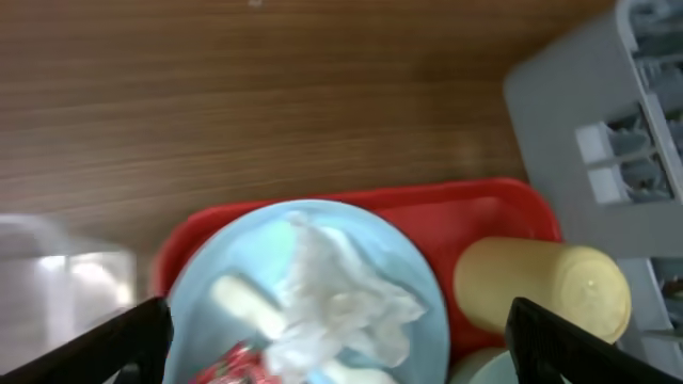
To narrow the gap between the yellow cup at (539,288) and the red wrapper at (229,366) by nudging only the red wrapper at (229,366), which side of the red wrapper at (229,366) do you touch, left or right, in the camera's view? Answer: left
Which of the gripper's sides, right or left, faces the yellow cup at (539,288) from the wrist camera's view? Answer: right
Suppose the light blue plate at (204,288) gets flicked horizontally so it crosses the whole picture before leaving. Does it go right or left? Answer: right
